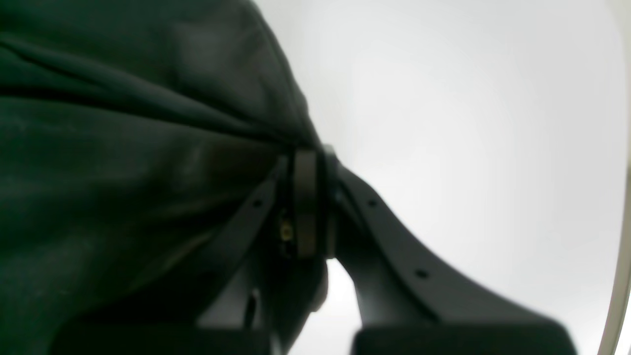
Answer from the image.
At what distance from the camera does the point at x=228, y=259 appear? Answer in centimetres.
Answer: ~6.4 centimetres
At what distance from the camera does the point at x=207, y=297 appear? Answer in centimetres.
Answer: ~5.3 centimetres
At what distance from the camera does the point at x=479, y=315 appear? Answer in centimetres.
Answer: ~4.8 centimetres
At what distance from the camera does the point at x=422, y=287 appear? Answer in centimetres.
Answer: ~5.4 centimetres
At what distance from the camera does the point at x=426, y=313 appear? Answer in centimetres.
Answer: ~4.9 centimetres
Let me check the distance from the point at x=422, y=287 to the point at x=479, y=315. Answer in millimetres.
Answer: ~10 millimetres
